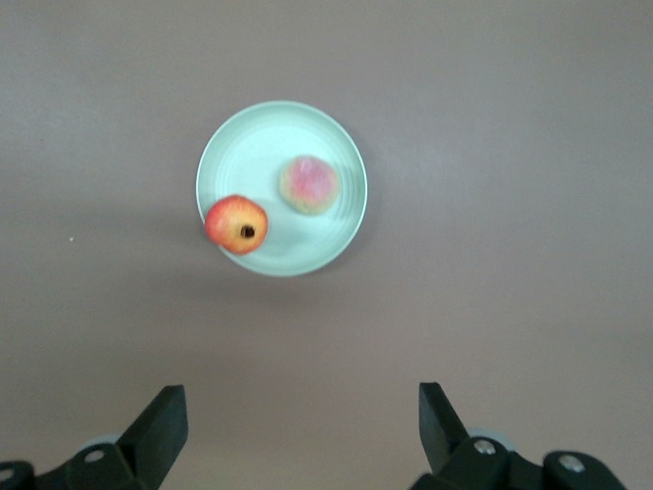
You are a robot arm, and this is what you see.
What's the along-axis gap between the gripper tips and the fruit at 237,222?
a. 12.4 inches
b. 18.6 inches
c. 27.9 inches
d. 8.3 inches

a

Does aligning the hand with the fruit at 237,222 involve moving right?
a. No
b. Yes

a

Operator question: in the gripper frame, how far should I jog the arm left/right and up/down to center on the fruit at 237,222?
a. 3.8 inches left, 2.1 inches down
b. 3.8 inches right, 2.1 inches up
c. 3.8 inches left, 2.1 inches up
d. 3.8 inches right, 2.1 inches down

c

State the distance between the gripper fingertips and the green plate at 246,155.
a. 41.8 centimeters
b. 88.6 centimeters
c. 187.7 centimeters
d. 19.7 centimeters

a

